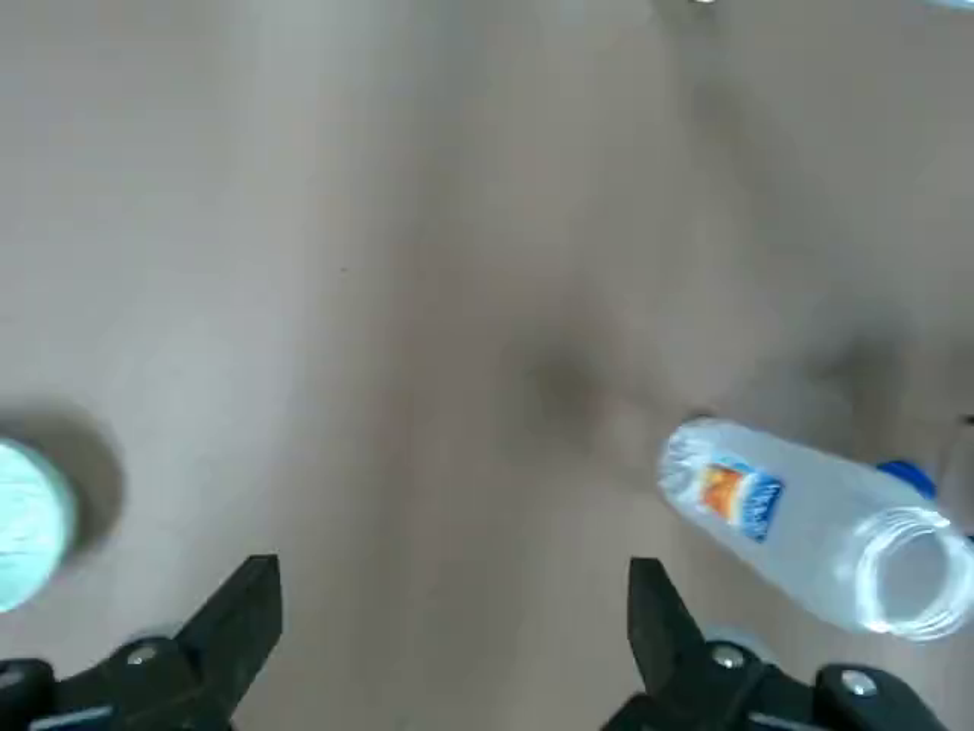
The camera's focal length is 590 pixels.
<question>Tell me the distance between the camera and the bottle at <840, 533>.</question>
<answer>31 cm</answer>
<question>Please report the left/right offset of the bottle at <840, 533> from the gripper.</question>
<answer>19 cm to the right</answer>
